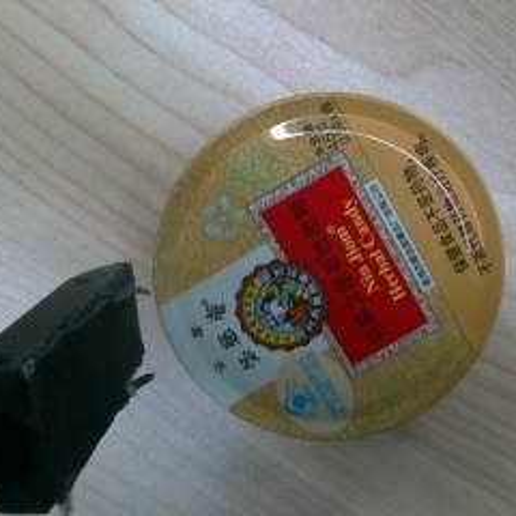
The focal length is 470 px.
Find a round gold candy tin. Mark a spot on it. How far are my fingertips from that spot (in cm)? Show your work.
Where the fingertips would meet: at (339, 284), depth ≈ 11.2 cm
Round gold candy tin: at (330, 265), depth ≈ 9.0 cm
Forward = object depth - fingertip depth = 9.0 - 11.2 = -2.2 cm
Right of the fingertips ≈ -0.4 cm
Down from the fingertips ≈ -0.5 cm
Total distance = √(forward² + right² + down²) = √((-2.2)² + (-0.4)² + (-0.5)²) = 2.3 cm
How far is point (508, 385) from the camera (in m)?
0.12
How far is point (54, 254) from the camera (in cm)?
11.0
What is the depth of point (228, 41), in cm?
10.6
